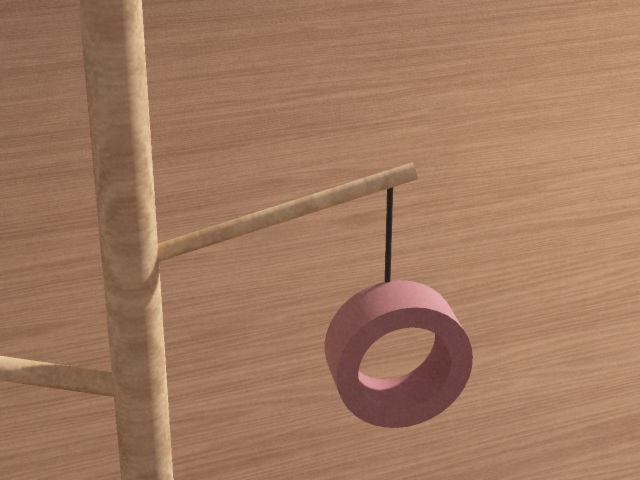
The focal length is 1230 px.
measured distance the surface at x=156, y=71 to the surface at x=92, y=379:
102.5 centimetres
the surface at x=528, y=418 depth from viewpoint:
78.9 centimetres
point-to-point distance the surface at x=576, y=75–the surface at x=93, y=76:
109.6 centimetres
the surface at x=576, y=75 or the surface at x=624, y=247 in front:
the surface at x=624, y=247
the surface at x=92, y=379-the surface at x=156, y=71 closer to camera:
the surface at x=92, y=379
distance from camera to the surface at x=453, y=339:
40.9 centimetres
